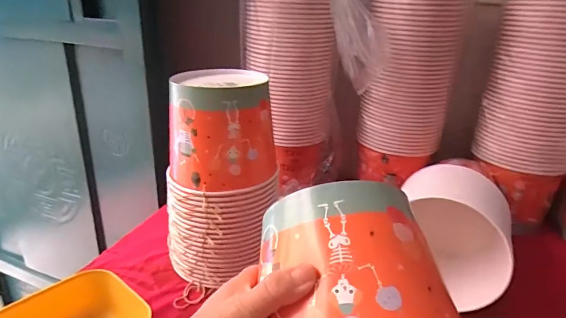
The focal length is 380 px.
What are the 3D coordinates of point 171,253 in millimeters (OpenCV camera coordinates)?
(-166, 141, 569)

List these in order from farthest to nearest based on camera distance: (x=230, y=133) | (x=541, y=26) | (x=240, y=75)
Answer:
(x=541, y=26)
(x=240, y=75)
(x=230, y=133)

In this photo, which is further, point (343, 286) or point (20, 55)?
point (20, 55)

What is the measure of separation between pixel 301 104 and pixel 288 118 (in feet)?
0.122

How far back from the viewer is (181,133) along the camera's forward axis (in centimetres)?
49.2

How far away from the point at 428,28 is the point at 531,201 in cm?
36.1

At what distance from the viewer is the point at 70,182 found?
3.017 ft

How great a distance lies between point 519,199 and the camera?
686 mm

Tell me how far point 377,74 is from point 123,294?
0.531 meters

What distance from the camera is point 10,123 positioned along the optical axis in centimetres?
106.2

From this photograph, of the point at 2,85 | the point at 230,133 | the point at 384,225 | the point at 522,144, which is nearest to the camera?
the point at 384,225

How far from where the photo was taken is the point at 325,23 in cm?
66.0

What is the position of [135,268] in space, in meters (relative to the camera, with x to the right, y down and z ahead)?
(-0.224, 0.167, 0.580)

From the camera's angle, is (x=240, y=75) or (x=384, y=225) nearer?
(x=384, y=225)

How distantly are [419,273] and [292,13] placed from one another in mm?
506

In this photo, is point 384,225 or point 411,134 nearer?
point 384,225

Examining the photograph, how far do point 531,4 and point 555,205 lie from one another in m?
0.376

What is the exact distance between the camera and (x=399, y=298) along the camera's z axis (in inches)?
9.31

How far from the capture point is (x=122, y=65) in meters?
0.699

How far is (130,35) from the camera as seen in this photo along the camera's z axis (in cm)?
69.1

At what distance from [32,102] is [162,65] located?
0.620 metres

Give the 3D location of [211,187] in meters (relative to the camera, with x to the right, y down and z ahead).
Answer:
(-0.093, 0.037, 0.493)

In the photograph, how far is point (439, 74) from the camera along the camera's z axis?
0.646 meters
